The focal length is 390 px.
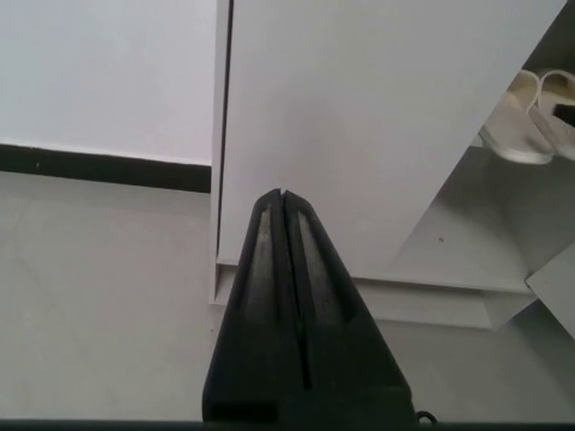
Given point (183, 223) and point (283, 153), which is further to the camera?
point (183, 223)

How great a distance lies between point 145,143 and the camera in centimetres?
76.7

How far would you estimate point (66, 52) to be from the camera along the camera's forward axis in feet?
2.063

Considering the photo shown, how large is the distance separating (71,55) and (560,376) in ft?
3.461

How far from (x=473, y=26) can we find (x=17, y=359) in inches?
29.68

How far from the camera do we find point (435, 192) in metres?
0.496

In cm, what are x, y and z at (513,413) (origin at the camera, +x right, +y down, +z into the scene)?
(37.2, 33.0, 67.3)

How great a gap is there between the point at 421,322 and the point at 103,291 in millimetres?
601

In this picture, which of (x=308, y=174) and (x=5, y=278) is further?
(x=5, y=278)

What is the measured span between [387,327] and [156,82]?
2.048ft

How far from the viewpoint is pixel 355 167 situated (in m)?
0.460

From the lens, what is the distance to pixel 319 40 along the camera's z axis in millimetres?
346

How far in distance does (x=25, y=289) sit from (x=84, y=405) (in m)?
0.244

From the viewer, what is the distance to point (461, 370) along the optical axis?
728mm

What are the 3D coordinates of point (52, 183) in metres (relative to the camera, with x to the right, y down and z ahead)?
(-0.515, -0.070, 0.794)

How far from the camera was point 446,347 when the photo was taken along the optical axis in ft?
2.460

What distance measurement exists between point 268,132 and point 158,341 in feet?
1.422

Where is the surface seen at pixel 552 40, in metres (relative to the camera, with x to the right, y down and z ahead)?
(0.400, -0.267, 0.629)

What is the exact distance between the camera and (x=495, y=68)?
37.7 cm

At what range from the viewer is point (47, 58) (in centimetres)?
63.3

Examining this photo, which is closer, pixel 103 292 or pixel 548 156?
pixel 548 156

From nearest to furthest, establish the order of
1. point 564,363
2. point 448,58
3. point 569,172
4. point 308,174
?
point 448,58
point 308,174
point 569,172
point 564,363

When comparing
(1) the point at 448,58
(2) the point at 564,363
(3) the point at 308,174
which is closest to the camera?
(1) the point at 448,58
